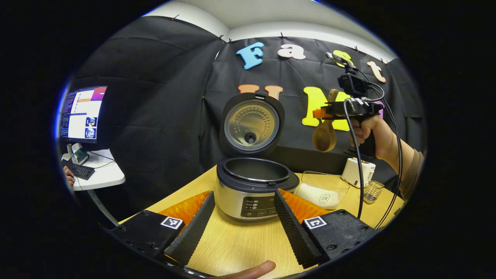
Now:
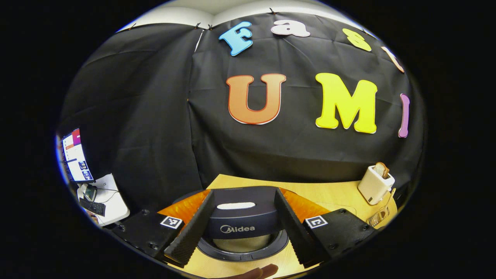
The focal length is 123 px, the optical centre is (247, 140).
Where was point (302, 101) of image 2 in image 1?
[293, 106]
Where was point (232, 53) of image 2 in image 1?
[245, 67]
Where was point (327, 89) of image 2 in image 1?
[311, 98]
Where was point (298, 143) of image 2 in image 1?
[288, 136]
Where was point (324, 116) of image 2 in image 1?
[309, 117]
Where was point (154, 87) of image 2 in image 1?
[177, 80]
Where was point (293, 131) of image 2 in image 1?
[284, 127]
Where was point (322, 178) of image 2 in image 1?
[308, 168]
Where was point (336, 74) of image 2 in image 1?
[319, 88]
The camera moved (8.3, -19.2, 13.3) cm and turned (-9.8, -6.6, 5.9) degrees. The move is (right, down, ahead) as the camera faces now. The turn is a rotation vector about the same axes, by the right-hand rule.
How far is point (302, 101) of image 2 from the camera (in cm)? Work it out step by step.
In image 1: (293, 106)
Lens distortion: too large to triangulate
Depth by eye ≈ 48.7 cm
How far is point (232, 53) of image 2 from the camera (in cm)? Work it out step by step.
In image 1: (245, 67)
Lens distortion: too large to triangulate
Depth by eye ≈ 55.7 cm
